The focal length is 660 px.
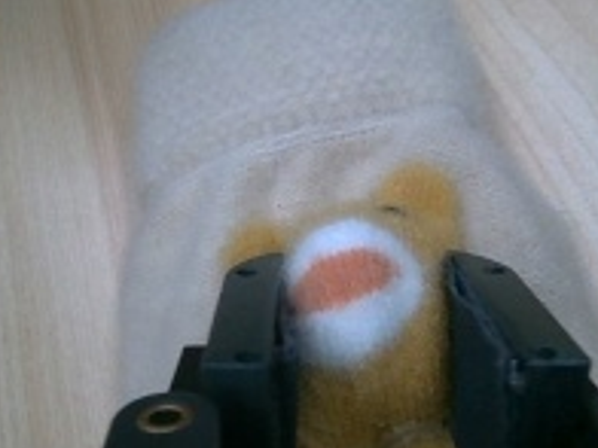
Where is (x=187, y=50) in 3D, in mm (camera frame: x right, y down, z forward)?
(-24, -38, 147)

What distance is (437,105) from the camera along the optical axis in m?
0.12

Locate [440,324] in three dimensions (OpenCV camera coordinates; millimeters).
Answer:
(19, 13, 85)

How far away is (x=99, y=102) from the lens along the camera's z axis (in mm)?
190

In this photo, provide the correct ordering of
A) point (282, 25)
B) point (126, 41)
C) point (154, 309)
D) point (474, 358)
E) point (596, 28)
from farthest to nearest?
point (126, 41), point (596, 28), point (282, 25), point (154, 309), point (474, 358)

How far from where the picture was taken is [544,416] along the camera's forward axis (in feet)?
0.23

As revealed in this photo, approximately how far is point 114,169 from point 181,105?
4.6 cm

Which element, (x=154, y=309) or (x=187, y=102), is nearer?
(x=154, y=309)

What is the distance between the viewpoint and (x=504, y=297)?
0.266 feet

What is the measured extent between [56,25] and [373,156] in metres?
0.14

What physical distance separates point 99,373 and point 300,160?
0.252 ft

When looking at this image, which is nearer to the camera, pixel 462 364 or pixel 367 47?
pixel 462 364

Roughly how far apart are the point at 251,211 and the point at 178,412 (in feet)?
0.16

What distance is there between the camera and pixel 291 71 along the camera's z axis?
0.14 meters

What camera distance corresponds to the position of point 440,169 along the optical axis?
0.10 m

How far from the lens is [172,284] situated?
11.7 cm

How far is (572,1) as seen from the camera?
17.6cm
